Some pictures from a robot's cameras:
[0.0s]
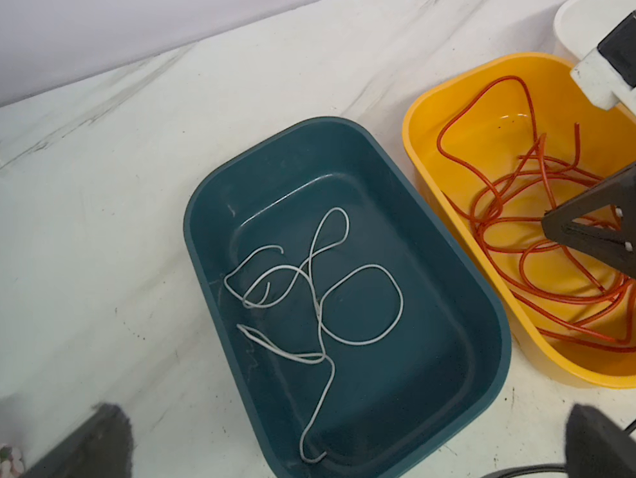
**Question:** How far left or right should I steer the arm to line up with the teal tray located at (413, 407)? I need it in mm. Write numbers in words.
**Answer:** right: forty-six millimetres

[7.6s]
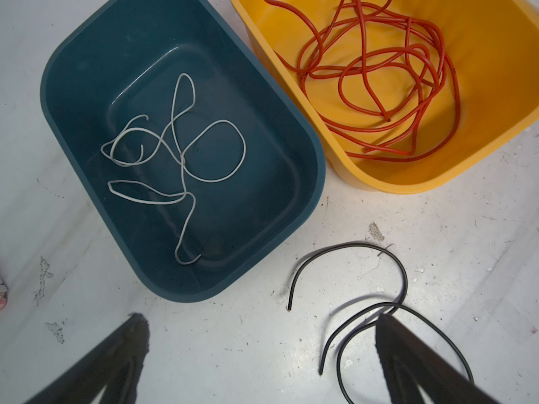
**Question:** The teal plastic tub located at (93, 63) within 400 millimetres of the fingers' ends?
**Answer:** yes

